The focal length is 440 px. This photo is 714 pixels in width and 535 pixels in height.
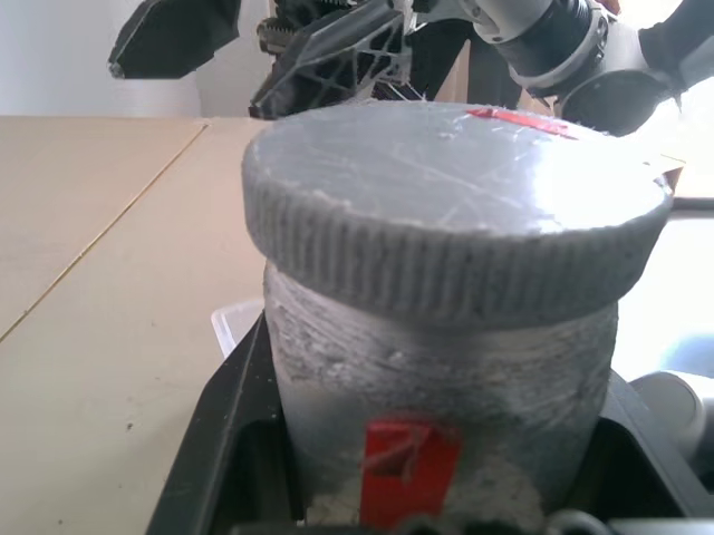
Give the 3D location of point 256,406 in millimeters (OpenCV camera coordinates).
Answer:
(-14, 19, 62)

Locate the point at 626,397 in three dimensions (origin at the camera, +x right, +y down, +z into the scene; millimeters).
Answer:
(41, 20, 67)

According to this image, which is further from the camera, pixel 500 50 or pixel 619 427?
pixel 500 50

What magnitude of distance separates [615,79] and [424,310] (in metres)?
0.307

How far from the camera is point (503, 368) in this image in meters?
0.057

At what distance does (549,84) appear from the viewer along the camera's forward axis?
0.941ft

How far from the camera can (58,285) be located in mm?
348

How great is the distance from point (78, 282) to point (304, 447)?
0.363 metres

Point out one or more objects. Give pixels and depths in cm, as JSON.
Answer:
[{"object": "grey lid", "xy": [455, 195], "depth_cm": 5.4}]

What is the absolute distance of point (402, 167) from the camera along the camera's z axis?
0.060 meters

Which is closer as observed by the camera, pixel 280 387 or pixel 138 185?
pixel 280 387

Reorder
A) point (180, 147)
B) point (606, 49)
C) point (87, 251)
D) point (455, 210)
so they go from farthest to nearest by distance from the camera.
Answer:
point (180, 147) → point (87, 251) → point (606, 49) → point (455, 210)

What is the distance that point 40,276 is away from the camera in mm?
357

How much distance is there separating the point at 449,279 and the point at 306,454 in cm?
3.2

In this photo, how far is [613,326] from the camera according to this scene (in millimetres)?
62

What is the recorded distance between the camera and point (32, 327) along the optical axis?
0.309 m

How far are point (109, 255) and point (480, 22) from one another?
1.130 feet

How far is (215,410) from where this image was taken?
6.1 cm
